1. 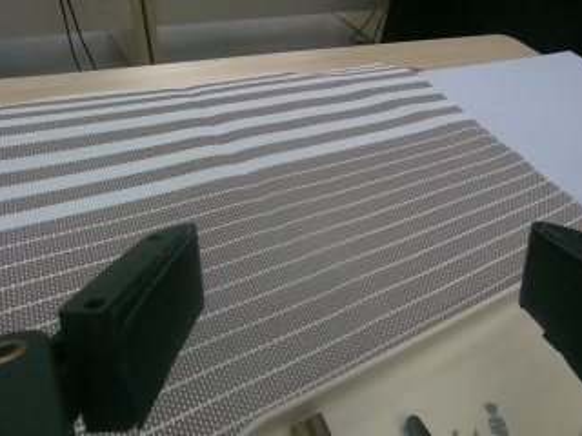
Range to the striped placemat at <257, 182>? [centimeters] ~26.0 centimeters
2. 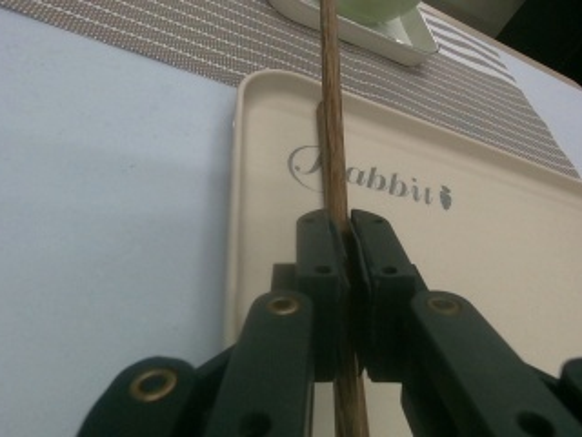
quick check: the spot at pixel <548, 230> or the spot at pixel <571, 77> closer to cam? the spot at pixel <548, 230>
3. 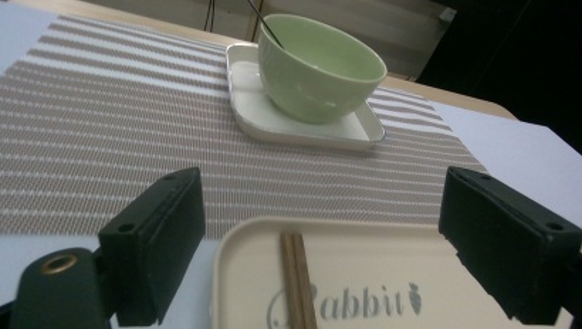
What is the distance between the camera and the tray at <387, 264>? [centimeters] ~20.5 centimeters
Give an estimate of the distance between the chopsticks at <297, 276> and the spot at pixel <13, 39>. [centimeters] ~29.7 centimeters
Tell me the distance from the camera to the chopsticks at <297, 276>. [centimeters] ~17.3 centimeters
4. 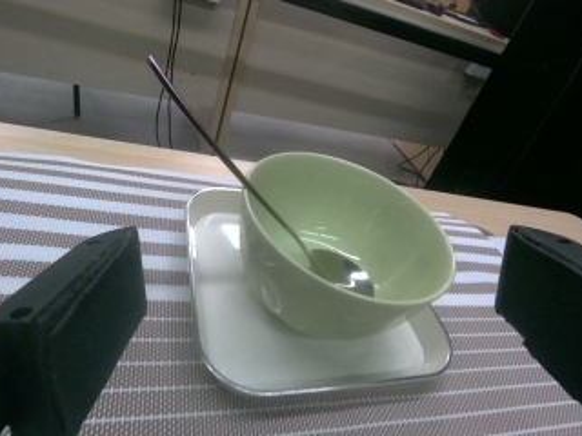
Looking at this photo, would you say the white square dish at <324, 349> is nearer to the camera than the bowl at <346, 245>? yes
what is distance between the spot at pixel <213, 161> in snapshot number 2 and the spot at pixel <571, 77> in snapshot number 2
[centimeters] ~156.9 centimeters
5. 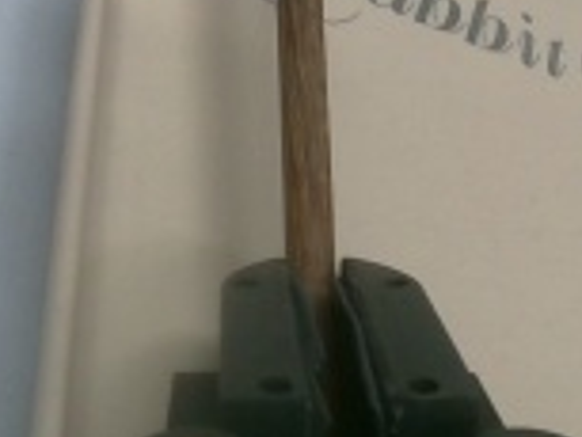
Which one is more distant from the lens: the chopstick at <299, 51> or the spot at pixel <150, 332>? the chopstick at <299, 51>
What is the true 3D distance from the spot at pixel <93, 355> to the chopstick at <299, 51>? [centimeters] ~5.8 centimeters
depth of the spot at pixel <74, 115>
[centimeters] ~11.7 centimeters
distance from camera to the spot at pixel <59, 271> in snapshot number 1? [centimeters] ~20.3 centimeters
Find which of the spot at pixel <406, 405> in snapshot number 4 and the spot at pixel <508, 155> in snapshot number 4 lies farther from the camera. the spot at pixel <508, 155> in snapshot number 4
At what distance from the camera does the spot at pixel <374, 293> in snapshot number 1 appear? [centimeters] ~21.2 centimeters
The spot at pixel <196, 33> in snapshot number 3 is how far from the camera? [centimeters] ~42.1 centimeters
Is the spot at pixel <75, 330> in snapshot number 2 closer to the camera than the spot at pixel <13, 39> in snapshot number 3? yes
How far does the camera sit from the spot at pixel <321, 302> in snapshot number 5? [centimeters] ~10.2 centimeters
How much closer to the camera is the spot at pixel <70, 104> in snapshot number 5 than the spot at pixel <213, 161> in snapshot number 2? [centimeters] 4.8 centimeters
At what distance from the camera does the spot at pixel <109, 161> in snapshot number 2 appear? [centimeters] ~14.6 centimeters
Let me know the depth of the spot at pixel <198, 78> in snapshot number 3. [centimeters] ~29.6 centimeters
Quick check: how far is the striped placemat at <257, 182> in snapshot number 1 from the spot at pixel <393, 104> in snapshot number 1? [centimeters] ~16.5 centimeters
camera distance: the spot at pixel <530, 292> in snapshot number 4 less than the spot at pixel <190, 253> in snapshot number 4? yes
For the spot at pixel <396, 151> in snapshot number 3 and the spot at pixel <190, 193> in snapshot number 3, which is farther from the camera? the spot at pixel <396, 151> in snapshot number 3
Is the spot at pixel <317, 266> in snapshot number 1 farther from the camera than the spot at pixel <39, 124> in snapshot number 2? yes
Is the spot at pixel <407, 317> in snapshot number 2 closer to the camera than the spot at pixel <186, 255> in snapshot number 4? yes
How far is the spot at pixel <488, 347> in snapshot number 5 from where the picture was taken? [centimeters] ~14.3 centimeters
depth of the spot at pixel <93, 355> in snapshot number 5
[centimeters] ~10.5 centimeters
